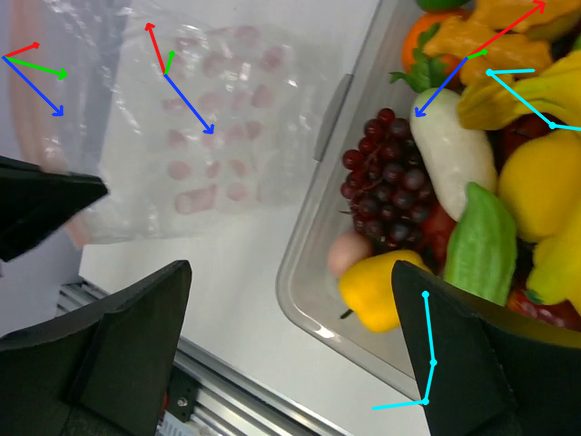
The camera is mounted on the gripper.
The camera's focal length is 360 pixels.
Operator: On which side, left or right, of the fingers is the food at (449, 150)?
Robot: Right.
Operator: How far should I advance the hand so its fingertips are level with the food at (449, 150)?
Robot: 161 millimetres.
